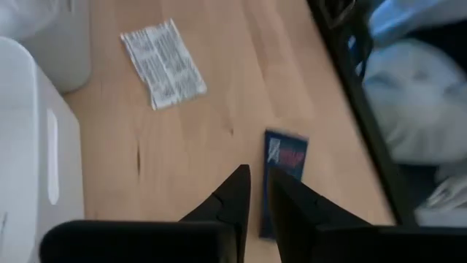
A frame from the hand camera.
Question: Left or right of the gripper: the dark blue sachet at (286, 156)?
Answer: right

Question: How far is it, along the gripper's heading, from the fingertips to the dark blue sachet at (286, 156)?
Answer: 0.106 m

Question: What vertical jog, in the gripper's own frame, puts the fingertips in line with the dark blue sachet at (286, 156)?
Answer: 0.041 m down

